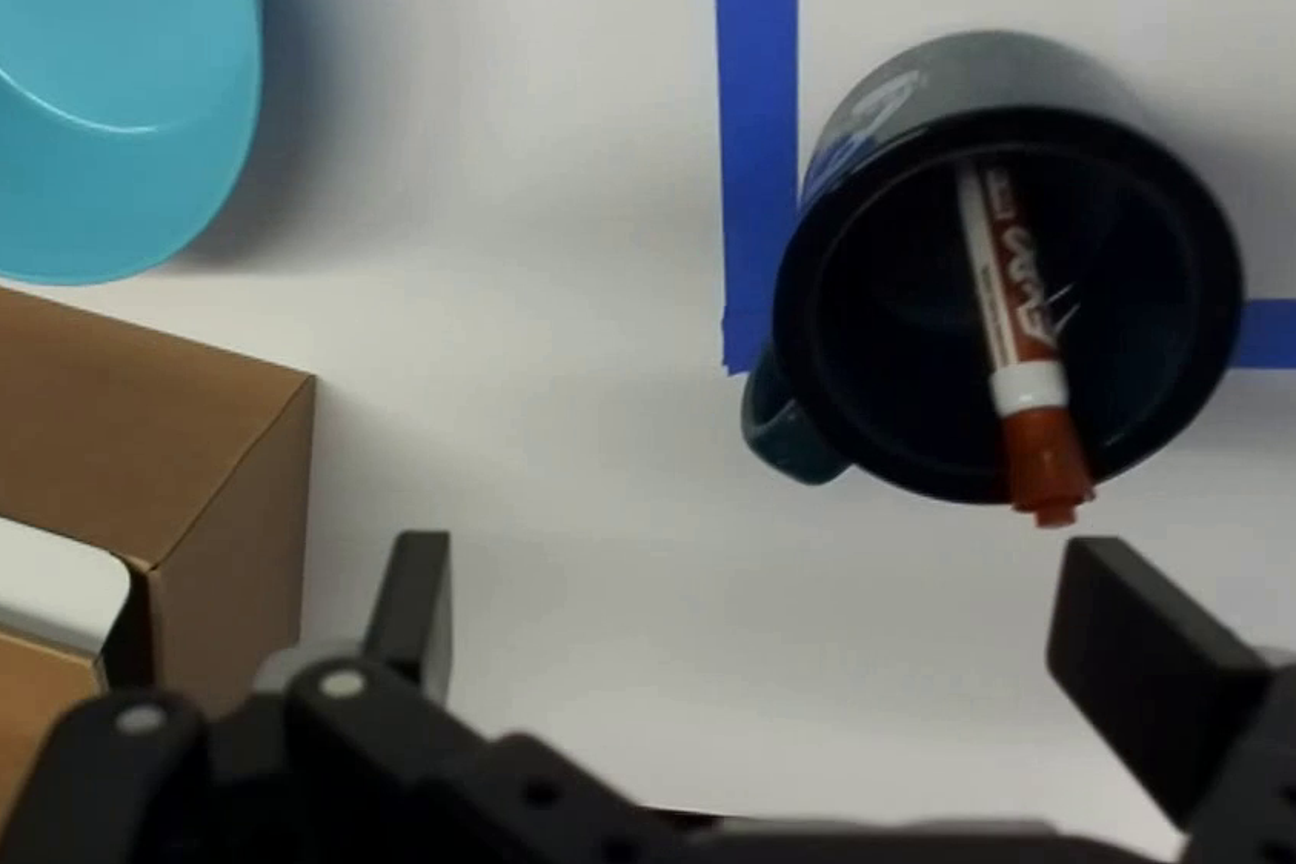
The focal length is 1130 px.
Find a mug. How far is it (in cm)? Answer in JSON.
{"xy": [889, 294], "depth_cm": 34.9}
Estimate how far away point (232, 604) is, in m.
0.415
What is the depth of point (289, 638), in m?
0.503
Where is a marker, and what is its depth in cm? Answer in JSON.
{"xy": [1024, 294], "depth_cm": 28.2}
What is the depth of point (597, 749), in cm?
51.9
